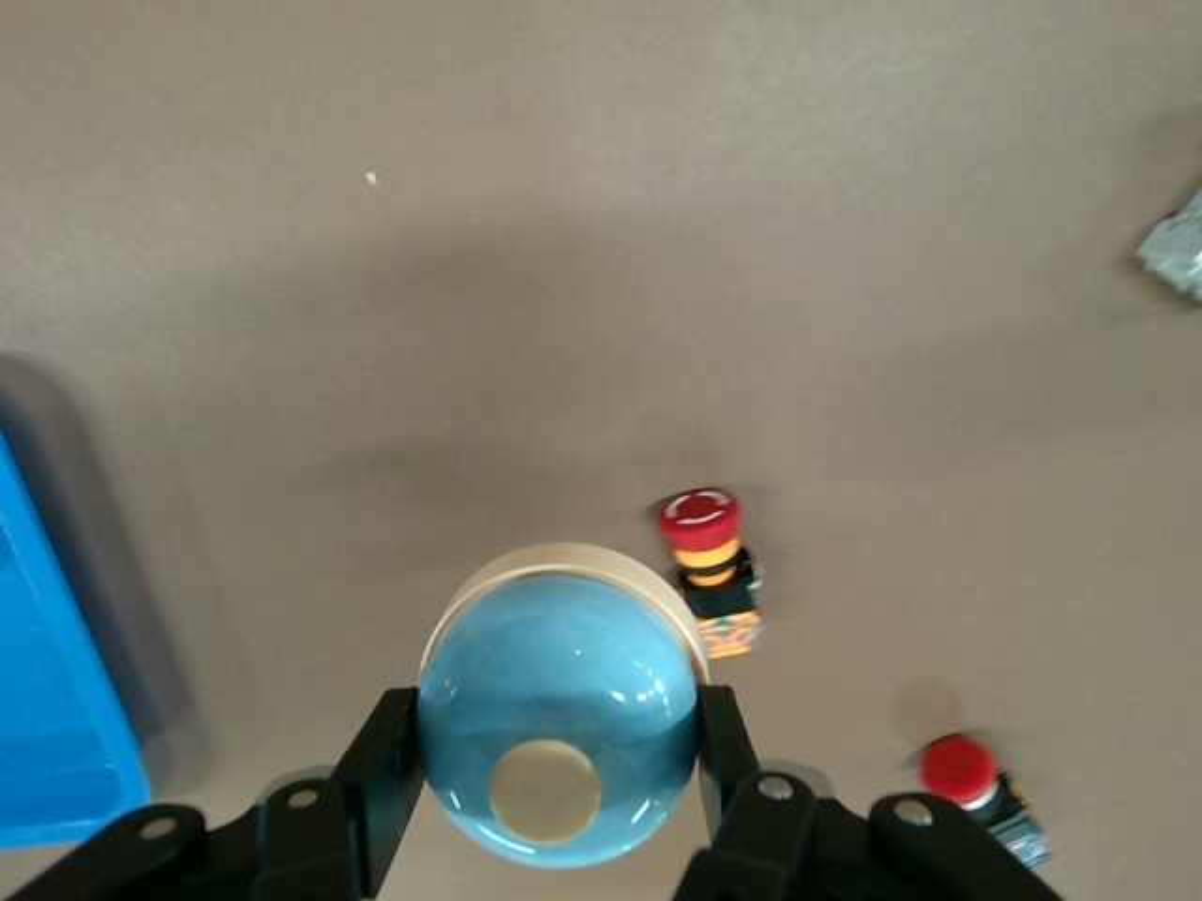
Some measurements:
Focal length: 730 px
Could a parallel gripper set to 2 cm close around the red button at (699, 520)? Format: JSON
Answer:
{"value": false}
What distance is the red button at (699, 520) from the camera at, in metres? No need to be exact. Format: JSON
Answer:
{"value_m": 0.33}
